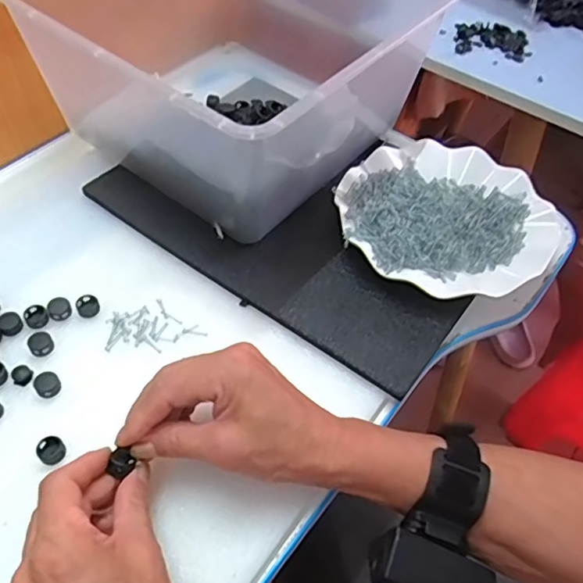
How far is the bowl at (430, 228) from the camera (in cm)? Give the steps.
Edge pixels: (340, 221), (562, 221)
True size ≈ 19.3 cm
Apparent size = 562 - 340 = 222 px
Focal length ≈ 570 px
Distance = focal length · true size / apparent size = 570 · 19.3 / 222 = 49.6 cm
